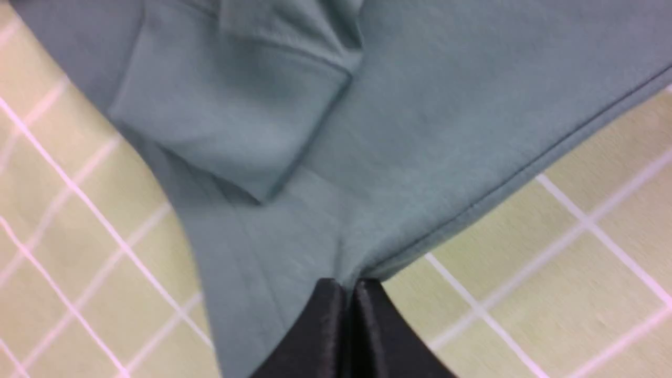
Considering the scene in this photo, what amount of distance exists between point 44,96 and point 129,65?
54 millimetres

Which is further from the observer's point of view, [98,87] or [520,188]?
[98,87]

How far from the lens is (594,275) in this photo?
0.532ft

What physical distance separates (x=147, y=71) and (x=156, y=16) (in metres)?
0.023

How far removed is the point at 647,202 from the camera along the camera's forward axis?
15.6 cm

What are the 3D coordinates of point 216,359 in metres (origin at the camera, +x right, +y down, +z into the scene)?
(-0.052, 0.070, 0.203)

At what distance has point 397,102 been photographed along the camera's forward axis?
0.572 feet

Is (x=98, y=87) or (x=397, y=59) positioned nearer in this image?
(x=397, y=59)

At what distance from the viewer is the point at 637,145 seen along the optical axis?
0.155 meters

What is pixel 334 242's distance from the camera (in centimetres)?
18.5

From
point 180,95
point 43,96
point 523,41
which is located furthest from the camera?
point 43,96

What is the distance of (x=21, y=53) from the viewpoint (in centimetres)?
22.3

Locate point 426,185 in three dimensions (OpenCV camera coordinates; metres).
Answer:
(0.032, -0.003, 0.170)

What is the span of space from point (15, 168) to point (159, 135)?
0.092 m

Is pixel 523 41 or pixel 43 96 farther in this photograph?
pixel 43 96

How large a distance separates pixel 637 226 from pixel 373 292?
0.106 metres

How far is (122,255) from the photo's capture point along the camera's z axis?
214 mm

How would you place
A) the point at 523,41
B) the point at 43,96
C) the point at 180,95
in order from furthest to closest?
the point at 43,96 > the point at 180,95 > the point at 523,41

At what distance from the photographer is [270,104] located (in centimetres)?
18.0

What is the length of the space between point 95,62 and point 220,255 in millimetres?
101

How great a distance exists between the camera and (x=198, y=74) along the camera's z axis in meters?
0.187

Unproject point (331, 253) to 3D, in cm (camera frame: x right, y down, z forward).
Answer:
(-0.3, 2.3, 18.5)

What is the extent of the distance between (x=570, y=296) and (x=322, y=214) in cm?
9.3
